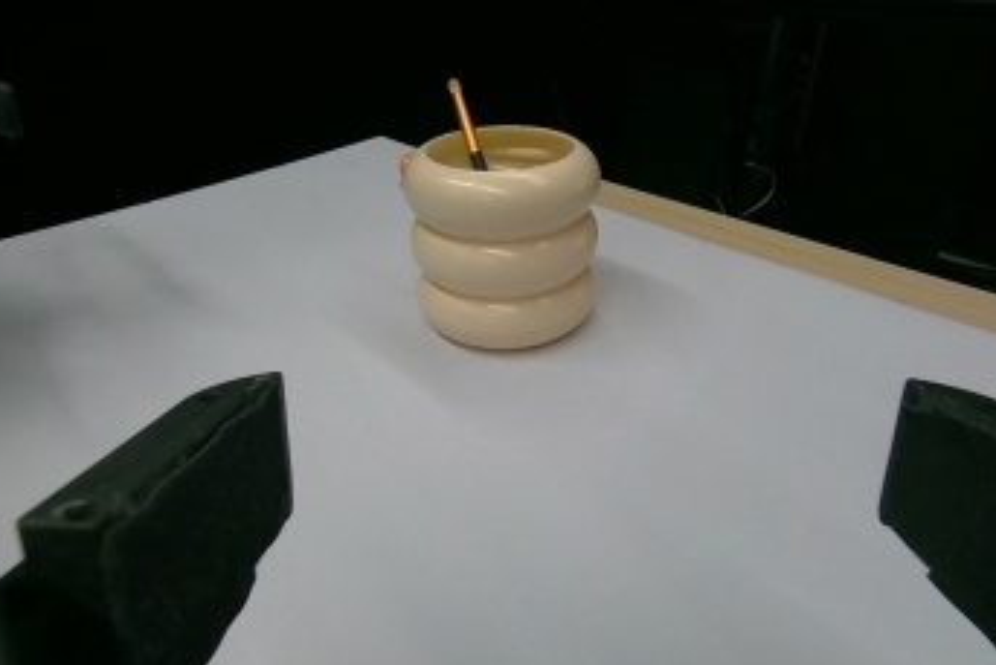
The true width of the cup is 9.7 cm.
